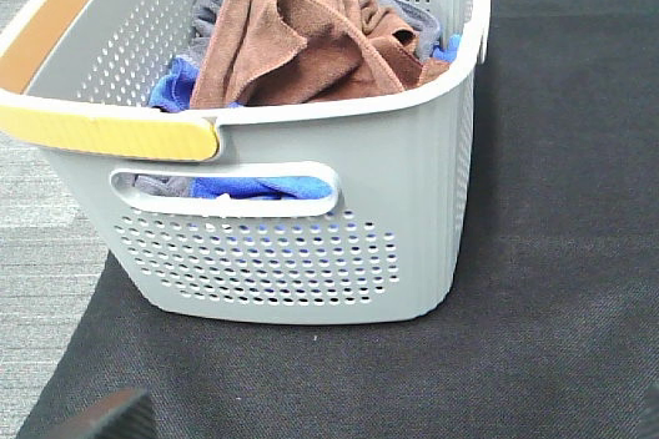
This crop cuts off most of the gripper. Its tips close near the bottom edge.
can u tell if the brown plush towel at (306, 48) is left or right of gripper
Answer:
Left.
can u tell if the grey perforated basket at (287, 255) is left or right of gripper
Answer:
Left.
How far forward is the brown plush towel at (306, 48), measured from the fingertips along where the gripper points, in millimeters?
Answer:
380 mm.
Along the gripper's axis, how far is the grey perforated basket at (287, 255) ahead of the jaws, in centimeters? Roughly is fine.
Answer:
24 cm.
